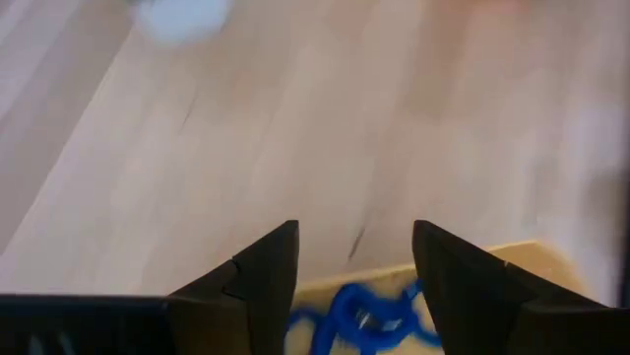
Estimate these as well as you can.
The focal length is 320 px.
Q: In the camera on the hand, the dark blue spring keychain is how much up or down from the gripper center line? (Unit: millimeters) Format: JSON Count down as positive.
A: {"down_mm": 122}
Q: How far is the dark blue spring keychain laterally from where the fingertips are? (Unit: millimeters) Format: JSON Positive means right.
A: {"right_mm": 30}
Q: What's the approach-axis offset to the dark blue spring keychain from the fingertips? (Unit: millimeters) Format: JSON
A: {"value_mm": 89}
